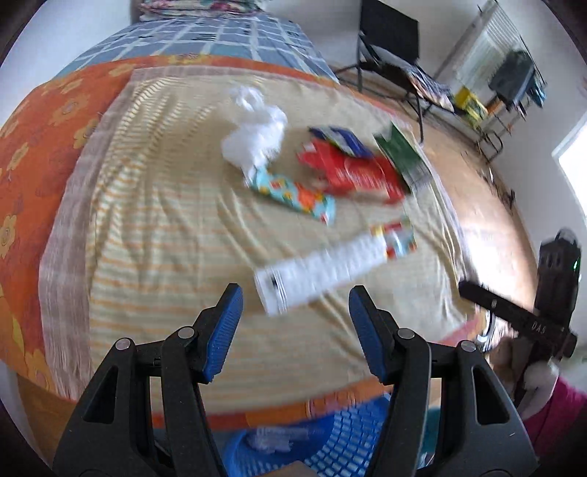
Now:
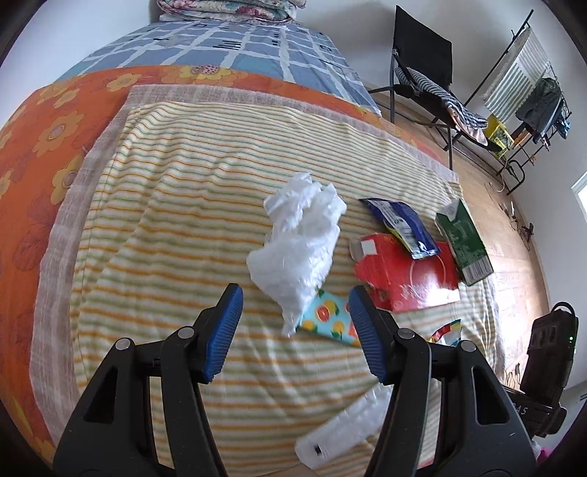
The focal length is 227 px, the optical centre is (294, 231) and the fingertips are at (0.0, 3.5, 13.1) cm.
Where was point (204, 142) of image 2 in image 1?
[193, 99]
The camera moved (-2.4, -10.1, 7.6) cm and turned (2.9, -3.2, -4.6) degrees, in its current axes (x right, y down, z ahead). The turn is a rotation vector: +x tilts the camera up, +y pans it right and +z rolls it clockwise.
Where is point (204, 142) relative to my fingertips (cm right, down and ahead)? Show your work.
Match in image 1: (193, 99)
Lens distortion: too large to triangulate
Estimated depth: about 21.5 cm
Right of the camera: about -9.6 cm
Down from the camera: about -9.5 cm
From the fingertips = (right, down, depth) - fingertips = (-9.6, -9.5, 21.5) - (0.0, 3.5, 13.1) = (-9.6, -13.0, 8.4) cm
Between the fingers? no
